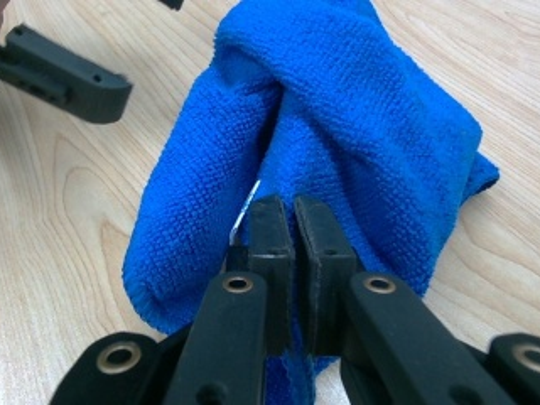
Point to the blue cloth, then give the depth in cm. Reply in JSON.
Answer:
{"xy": [336, 144], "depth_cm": 11.3}

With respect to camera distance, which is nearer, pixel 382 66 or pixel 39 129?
pixel 382 66

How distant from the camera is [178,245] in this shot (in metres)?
0.096

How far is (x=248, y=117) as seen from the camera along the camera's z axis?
0.119 meters

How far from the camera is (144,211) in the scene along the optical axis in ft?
0.326

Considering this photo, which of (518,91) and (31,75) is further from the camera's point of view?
(518,91)

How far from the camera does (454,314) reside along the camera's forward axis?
13.5 cm

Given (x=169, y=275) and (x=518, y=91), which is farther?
(x=518, y=91)

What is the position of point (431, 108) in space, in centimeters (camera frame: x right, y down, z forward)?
(5.5, -3.2, 12.8)

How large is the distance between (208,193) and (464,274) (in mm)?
105

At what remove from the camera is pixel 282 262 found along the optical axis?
7.5 cm

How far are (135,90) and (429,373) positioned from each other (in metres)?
0.219

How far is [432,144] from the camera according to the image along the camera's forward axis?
118mm

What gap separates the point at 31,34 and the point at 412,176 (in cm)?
13.8

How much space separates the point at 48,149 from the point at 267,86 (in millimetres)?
142

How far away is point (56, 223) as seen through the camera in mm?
166

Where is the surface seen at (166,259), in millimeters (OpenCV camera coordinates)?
(-27, 15, 95)

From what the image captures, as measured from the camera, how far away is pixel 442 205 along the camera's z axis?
0.382ft
